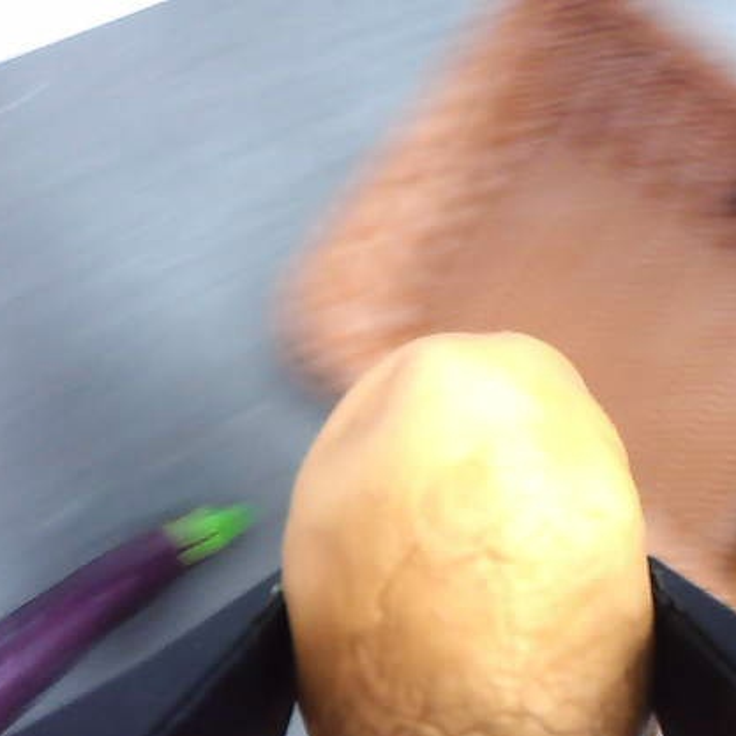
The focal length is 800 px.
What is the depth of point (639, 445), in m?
0.407
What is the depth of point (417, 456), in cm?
9.4
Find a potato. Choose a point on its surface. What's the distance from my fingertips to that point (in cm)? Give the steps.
Where the fingertips would meet: pixel (471, 586), depth ≈ 13.3 cm
Potato: pixel (465, 555), depth ≈ 9.0 cm
Ahead = object depth − fingertip depth = 9.0 − 13.3 = -4.3 cm
Right of the fingertips ≈ -0.1 cm
Down from the fingertips ≈ -1.2 cm
Total distance = √(ahead² + right² + down²) = √((-4.3)² + (-0.1)² + (-1.2)²) = 4.5 cm
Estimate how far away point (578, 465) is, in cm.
9.8
